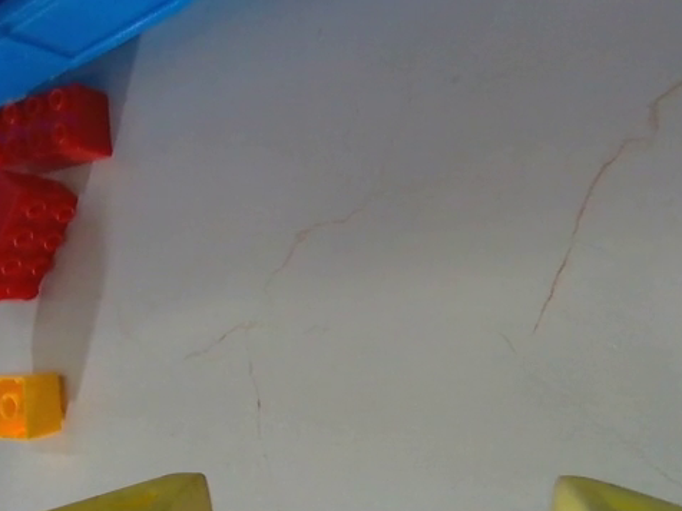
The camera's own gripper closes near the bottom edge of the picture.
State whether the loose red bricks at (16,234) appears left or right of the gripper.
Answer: left
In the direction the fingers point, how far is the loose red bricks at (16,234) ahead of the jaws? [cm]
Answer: approx. 18.1cm
